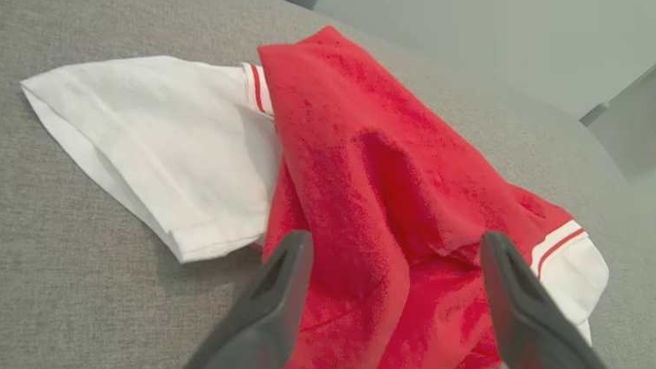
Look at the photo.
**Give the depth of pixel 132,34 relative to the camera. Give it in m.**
0.263 m

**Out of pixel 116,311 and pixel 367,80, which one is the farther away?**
pixel 367,80

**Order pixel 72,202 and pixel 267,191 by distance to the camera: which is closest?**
pixel 72,202

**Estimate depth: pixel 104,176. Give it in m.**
0.207 m

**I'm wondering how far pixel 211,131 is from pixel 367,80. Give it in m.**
0.088 m

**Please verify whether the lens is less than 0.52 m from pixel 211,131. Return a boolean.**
true

